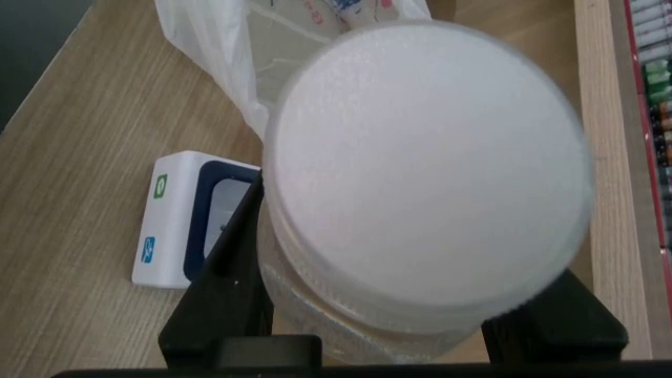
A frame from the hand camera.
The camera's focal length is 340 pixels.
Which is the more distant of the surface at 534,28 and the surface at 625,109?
The surface at 534,28 is farther.
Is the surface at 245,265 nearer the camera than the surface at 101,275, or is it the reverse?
The surface at 245,265 sits closer.
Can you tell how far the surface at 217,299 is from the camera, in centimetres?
About 7.9 cm.
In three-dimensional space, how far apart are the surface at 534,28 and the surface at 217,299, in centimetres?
Close to 59.4 cm.
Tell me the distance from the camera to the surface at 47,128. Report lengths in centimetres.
Around 22.9 cm.
